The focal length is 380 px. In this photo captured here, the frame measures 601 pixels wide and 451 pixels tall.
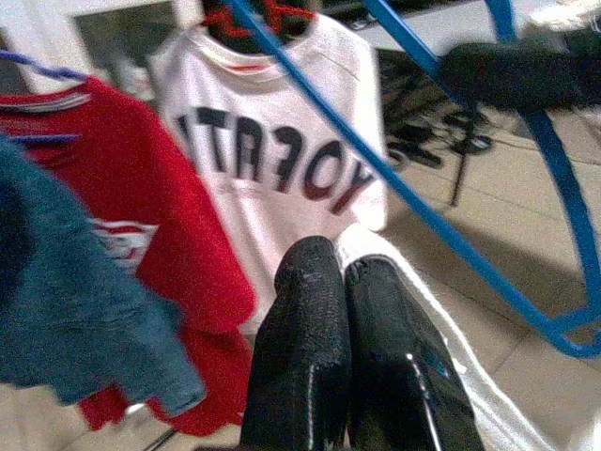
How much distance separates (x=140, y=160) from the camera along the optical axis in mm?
395

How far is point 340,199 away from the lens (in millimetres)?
621

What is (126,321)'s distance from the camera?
40.7cm

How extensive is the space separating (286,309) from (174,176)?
0.36 meters

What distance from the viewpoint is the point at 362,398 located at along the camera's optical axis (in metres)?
0.06

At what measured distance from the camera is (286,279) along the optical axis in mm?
75

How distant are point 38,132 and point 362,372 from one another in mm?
449

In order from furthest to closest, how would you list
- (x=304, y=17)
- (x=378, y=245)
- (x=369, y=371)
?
(x=304, y=17)
(x=378, y=245)
(x=369, y=371)

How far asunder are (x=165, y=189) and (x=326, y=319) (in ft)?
1.24

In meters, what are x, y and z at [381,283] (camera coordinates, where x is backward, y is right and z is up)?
(-0.074, 0.015, -0.011)

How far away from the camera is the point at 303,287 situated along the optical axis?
0.232 feet

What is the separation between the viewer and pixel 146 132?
1.237ft

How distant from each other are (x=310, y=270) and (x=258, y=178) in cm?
56.2

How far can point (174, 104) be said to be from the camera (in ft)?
1.84

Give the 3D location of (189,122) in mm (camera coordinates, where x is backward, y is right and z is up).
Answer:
(-571, -172, 153)

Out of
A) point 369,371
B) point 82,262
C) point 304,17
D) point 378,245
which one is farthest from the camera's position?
point 304,17

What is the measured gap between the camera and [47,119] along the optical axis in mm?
385

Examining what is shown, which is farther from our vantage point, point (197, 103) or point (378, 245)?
point (197, 103)

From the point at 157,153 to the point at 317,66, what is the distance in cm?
27.8

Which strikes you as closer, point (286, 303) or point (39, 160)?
point (286, 303)

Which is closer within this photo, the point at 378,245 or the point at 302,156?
the point at 378,245

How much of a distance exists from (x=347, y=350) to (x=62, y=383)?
584 mm

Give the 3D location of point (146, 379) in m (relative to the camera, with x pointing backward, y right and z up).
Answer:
(-0.465, -0.192, -0.187)
